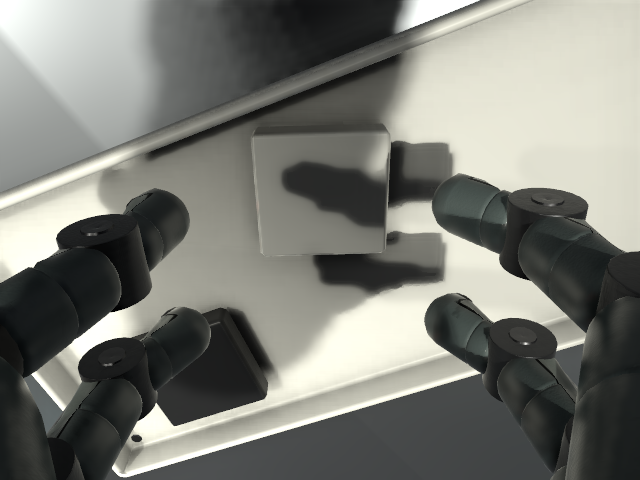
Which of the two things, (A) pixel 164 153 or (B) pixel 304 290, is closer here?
(A) pixel 164 153

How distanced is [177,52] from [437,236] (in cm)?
12.3

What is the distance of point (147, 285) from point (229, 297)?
107mm

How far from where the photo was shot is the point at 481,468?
27.5 centimetres

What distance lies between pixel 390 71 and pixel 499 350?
10.4cm

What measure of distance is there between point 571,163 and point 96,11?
18.3cm

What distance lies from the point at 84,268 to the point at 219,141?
100 millimetres

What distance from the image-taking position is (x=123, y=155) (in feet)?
0.552

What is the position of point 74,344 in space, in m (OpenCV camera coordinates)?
(-0.113, 0.048, 0.223)

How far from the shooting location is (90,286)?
0.091 meters

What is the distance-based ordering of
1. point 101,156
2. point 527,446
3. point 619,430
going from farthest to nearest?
point 527,446 > point 101,156 > point 619,430

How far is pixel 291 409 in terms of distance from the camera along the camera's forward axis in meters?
0.237

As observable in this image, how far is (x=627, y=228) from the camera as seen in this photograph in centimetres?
20.4

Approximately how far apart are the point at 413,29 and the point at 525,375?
0.115 m

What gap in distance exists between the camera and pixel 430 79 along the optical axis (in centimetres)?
17.4

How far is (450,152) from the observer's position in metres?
0.187

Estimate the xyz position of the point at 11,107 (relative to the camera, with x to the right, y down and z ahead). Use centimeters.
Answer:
(-11.4, -4.9, 17.8)

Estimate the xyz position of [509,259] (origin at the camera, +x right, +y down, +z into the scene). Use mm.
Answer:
(42, 4, 109)

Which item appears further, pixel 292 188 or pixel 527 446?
pixel 527 446

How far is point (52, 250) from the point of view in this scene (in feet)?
0.659

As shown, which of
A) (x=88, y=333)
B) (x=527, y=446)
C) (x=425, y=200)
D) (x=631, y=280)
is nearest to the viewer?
(x=631, y=280)

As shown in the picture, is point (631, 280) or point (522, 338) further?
point (522, 338)

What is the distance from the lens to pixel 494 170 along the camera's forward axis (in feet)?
0.624
